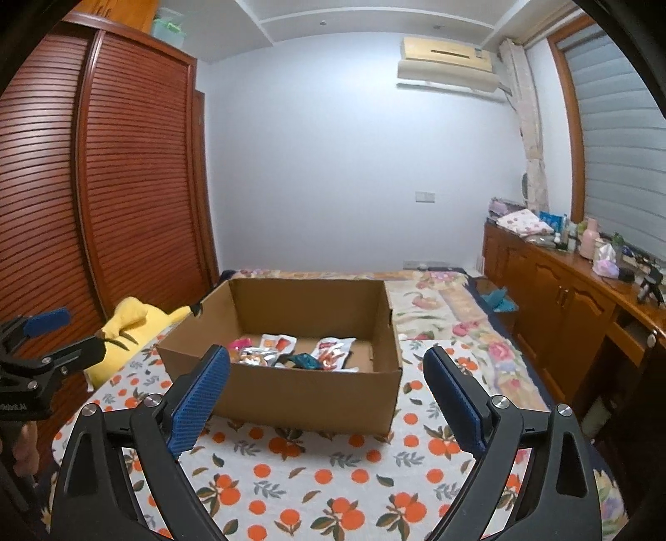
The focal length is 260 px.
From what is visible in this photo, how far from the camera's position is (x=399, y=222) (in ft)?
6.757

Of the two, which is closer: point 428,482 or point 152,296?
point 428,482

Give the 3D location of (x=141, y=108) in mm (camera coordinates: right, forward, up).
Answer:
(-786, 695, 710)

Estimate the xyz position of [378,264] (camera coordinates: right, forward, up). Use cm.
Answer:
(45.4, 221.8, 10.0)

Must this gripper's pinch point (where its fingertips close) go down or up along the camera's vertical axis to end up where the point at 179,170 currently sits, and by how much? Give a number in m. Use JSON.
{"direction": "up", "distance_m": 0.569}

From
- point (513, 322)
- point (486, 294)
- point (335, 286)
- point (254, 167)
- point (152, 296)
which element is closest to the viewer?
point (335, 286)

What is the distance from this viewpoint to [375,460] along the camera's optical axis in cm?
24.3

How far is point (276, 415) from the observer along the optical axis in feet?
0.928

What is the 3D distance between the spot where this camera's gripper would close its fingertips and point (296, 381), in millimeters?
143

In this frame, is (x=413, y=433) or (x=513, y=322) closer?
(x=413, y=433)

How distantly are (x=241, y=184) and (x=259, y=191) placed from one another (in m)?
0.193

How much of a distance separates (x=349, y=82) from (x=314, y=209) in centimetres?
115.6

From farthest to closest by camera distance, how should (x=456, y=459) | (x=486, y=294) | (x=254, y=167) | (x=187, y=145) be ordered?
(x=254, y=167)
(x=486, y=294)
(x=187, y=145)
(x=456, y=459)

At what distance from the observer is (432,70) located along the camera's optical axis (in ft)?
4.532

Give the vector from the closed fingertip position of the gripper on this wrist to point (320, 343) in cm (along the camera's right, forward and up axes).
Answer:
(-1.2, 33.3, -8.9)

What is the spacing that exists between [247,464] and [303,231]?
2043mm

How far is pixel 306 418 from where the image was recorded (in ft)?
0.911

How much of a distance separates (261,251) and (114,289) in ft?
5.320

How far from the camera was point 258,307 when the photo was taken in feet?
1.612

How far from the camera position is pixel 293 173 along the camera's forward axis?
200.4 centimetres

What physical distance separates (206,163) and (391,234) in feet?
5.958

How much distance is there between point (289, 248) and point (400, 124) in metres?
1.441

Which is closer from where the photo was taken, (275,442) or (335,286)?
(275,442)

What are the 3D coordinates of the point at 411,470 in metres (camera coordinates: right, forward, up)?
(0.099, 0.222, -0.226)

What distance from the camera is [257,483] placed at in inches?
8.43

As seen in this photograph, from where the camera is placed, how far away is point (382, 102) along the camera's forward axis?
1692mm

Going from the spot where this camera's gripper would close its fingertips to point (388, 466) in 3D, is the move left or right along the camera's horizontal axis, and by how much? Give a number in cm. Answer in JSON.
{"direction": "right", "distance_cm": 7.1}
